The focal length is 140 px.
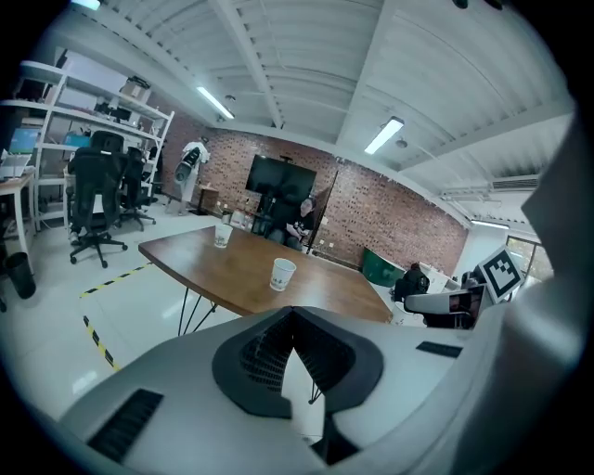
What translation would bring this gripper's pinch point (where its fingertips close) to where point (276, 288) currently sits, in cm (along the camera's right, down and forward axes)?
(-6.2, 12.5, 32.6)

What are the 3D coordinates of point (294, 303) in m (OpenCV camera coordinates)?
(0.005, 0.218, 0.405)

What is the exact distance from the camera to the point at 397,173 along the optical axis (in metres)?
2.940

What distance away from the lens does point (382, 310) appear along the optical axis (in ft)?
1.663

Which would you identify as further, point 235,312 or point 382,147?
point 382,147

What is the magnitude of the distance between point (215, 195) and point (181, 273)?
379.0 centimetres

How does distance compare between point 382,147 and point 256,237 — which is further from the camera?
point 382,147

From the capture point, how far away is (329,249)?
11.156ft

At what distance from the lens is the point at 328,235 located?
335.2 cm

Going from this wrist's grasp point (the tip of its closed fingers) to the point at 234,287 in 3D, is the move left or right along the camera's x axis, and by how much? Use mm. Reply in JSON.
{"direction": "left", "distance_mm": 179}

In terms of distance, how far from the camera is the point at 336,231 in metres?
3.319

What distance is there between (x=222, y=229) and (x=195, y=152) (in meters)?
2.947

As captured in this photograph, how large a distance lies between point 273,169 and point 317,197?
1.278m

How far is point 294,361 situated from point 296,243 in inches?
54.21

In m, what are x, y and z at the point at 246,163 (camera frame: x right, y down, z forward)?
(-1.188, -1.785, 3.287)

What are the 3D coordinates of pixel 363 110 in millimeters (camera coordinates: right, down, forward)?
(1172, -2042, 1743)

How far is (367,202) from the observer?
3.144m

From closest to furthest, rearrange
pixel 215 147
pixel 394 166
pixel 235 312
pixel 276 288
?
pixel 235 312, pixel 276 288, pixel 394 166, pixel 215 147

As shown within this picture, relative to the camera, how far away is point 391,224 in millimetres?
3156

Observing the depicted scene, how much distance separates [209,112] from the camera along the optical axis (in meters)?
2.694

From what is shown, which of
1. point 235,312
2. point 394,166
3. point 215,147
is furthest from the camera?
point 215,147

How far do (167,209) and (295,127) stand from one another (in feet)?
11.903

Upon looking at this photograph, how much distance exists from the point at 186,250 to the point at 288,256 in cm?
48.8

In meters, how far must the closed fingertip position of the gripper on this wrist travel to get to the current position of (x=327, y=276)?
0.620

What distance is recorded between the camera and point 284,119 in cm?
290.1

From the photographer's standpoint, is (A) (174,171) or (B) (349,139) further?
(A) (174,171)

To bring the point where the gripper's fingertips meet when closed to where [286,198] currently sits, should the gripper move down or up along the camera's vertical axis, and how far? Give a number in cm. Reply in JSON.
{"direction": "up", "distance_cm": 68.5}
